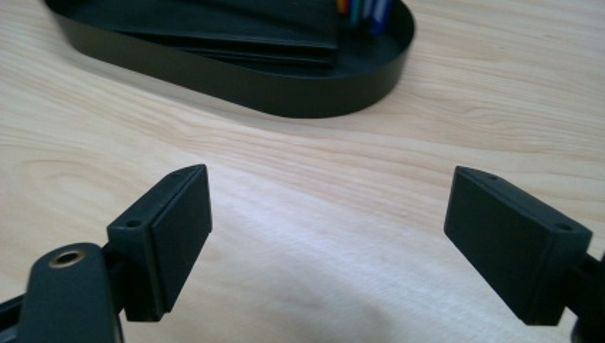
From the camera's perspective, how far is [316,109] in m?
0.191

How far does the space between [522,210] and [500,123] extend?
157 mm

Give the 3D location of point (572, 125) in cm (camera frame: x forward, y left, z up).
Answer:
(20.1, -17.7, 3.0)

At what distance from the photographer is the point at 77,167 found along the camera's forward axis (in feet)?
0.547

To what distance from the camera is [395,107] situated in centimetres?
20.6

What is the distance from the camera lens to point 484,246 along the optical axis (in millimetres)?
82

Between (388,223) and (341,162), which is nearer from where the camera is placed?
(388,223)

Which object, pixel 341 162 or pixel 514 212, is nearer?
pixel 514 212

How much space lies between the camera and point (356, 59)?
23.5cm

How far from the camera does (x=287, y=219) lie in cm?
15.0

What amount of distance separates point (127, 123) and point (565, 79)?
12.35 inches

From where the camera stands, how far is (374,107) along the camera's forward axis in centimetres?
20.5

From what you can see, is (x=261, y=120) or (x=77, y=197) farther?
(x=261, y=120)

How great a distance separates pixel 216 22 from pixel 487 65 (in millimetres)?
212

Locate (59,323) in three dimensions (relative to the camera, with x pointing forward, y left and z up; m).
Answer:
(0.045, 0.036, -0.022)

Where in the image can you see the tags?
(364, 10)

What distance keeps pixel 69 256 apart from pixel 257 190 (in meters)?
0.102

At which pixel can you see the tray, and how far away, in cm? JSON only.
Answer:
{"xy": [286, 93], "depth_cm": 18.2}

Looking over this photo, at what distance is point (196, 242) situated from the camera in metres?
0.089
